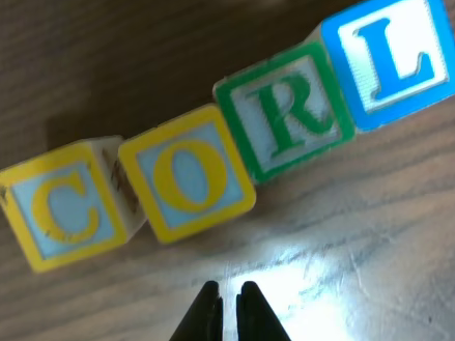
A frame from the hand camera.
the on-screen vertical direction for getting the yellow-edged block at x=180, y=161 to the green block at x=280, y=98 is up
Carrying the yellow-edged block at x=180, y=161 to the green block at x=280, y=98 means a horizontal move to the right in the frame.
